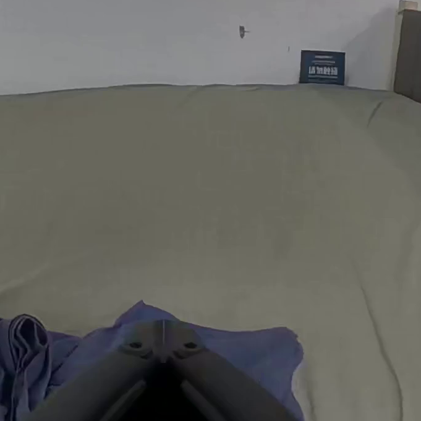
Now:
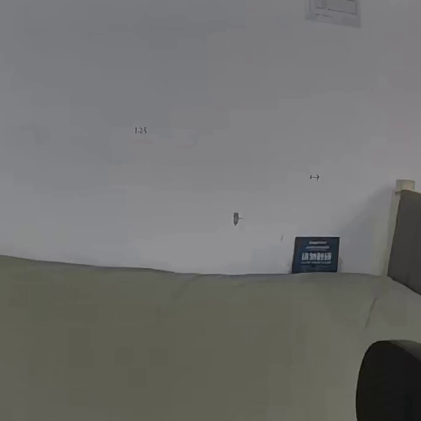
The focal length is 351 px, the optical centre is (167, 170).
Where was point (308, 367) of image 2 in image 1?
[313, 143]
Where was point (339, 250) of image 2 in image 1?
[344, 65]
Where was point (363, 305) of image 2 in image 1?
[366, 108]
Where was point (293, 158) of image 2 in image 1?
out of view
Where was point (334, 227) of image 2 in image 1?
[339, 43]
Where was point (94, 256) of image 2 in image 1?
[108, 79]
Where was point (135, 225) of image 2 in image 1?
[144, 44]
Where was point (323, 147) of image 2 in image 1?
out of view
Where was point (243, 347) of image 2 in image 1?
[250, 127]
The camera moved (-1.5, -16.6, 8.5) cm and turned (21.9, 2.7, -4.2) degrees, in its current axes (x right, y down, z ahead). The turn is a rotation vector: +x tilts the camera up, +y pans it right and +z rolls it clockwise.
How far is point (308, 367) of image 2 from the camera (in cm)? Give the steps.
Same point in image 1: (313, 143)
Lens distortion: too large to triangulate
Depth ≈ 60.9 cm
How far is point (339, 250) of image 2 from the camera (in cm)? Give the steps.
Same point in image 1: (344, 65)
Lens distortion: too large to triangulate
Depth ≈ 118.7 cm
